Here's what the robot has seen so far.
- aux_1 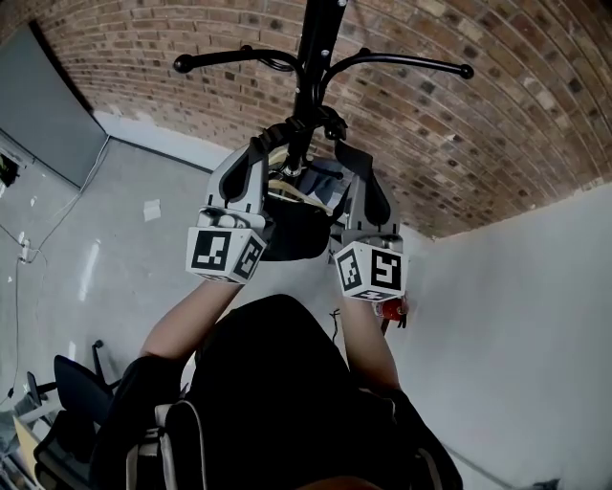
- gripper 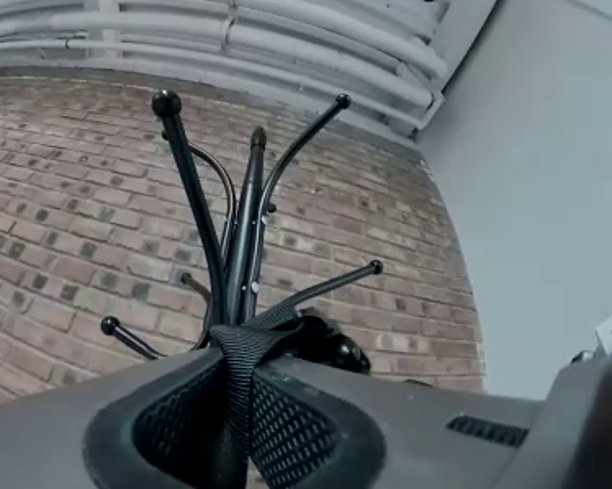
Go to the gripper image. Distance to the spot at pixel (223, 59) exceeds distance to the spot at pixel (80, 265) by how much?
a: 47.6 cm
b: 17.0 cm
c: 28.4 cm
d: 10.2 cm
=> a: 47.6 cm
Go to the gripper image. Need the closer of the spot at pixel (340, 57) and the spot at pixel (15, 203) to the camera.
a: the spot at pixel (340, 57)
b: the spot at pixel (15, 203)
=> b: the spot at pixel (15, 203)
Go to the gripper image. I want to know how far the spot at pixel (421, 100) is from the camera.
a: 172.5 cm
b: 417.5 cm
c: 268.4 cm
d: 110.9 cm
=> d: 110.9 cm
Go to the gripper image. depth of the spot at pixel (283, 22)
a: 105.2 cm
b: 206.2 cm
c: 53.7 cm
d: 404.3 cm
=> a: 105.2 cm
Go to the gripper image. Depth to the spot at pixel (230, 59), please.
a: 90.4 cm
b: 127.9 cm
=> a: 90.4 cm
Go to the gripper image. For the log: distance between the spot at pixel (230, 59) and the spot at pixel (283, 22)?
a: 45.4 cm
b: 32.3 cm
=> a: 45.4 cm
